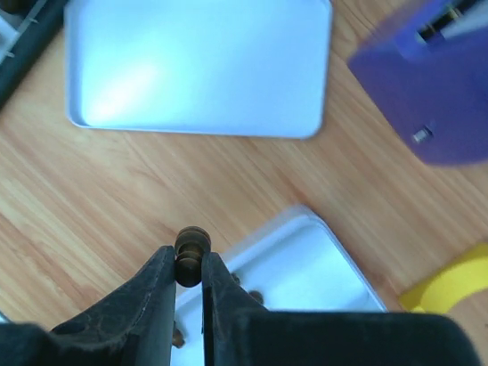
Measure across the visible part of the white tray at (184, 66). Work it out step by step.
Actual span ≈ 19.3 cm
Edge pixels: (67, 69), (326, 69)
Span in pixels = 326 − 67 = 259 px
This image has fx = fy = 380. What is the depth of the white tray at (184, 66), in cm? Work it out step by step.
Depth = focal length × actual span ÷ span in pixels = 380 × 19.3 ÷ 259 = 28.3 cm
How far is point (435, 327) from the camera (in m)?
0.035
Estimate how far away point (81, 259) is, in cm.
32.2
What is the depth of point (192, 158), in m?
0.298
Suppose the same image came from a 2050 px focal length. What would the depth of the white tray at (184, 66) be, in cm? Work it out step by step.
Depth = focal length × actual span ÷ span in pixels = 2050 × 19.3 ÷ 259 = 152.8 cm
